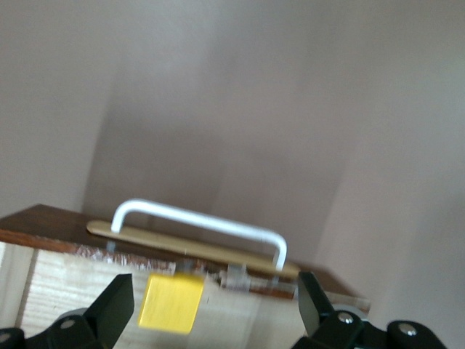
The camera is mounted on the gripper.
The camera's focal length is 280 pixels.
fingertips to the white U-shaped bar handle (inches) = 4
